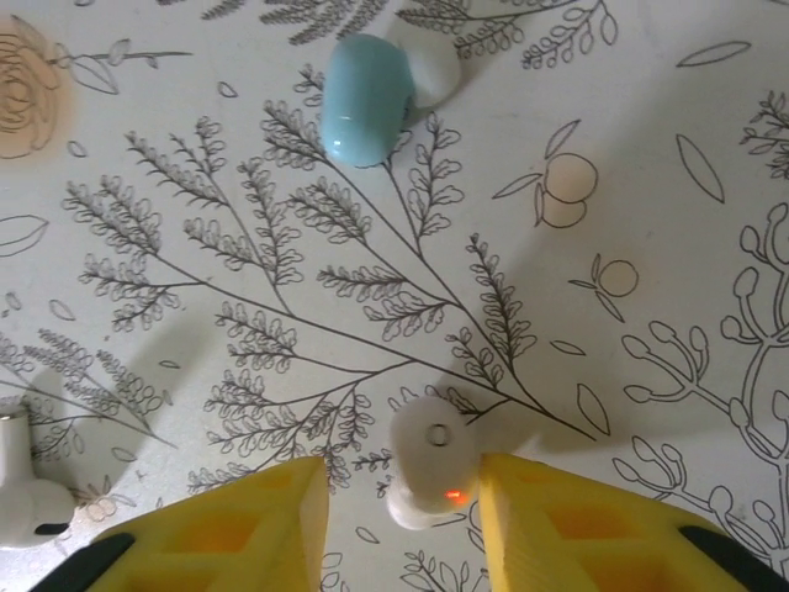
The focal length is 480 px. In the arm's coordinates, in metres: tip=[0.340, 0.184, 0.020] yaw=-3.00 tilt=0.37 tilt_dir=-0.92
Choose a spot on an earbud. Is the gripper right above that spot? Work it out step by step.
Earbud: at (434, 449)
Spot straight below the gripper: (404, 479)
Gap right in the picture ≈ 0.006 m
Gap up in the picture ≈ 0.007 m
Picture right, in the arm's axes = (cos(yaw), sin(yaw)) = (cos(-3.00), sin(-3.00)) = (-0.990, -0.141)
Picture up, in the arm's axes = (-sin(yaw), cos(yaw)) = (0.141, -0.990)
Move = gap right × picture right + gap up × picture up = 0.006 × (-0.990, -0.141) + 0.007 × (0.141, -0.990) = (-0.005, -0.008) m
New position = tip + move = (0.340, 0.184) + (-0.005, -0.008) = (0.335, 0.176) m
Length of the move = √((-0.005)² + (-0.008)²) = 0.009 m
Lined up (within 0.02 m)? 0.009 < 0.02, so yes
